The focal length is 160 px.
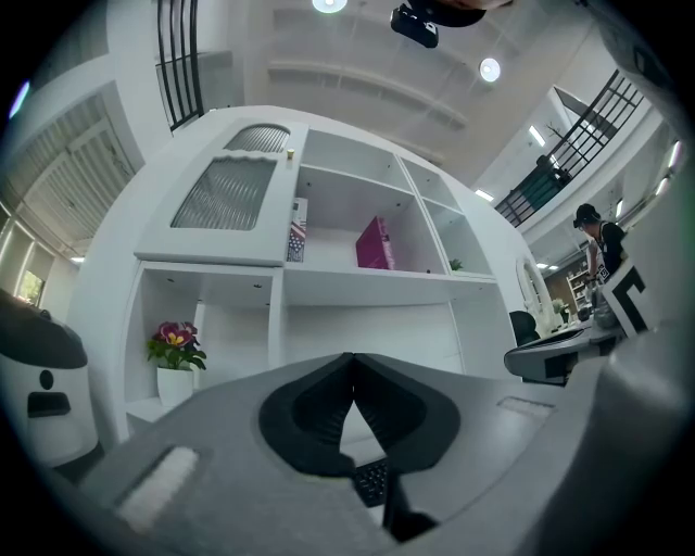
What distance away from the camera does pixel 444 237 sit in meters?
0.703

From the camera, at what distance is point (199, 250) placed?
0.694 feet

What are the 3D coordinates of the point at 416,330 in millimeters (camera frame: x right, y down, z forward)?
(251, 205, 572)

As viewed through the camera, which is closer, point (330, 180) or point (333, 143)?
point (330, 180)

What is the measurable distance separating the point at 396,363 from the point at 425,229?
1.566 ft

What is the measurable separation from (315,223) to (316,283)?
1.158 ft

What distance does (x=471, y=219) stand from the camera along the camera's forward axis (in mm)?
1092

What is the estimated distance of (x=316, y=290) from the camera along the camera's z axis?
14.69 inches

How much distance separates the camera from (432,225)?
0.470 m

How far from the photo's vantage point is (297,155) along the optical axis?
1.275 ft

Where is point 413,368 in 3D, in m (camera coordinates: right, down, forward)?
(0.035, 0.051, 0.080)

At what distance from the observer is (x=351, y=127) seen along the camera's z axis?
134.0 cm

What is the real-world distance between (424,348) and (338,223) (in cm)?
57.5

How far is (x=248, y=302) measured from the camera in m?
0.366

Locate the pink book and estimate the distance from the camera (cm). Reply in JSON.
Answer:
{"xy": [375, 245], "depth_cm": 50.8}

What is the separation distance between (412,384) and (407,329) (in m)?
0.549

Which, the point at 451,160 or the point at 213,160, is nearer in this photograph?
the point at 213,160

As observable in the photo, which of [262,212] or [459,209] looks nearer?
[262,212]
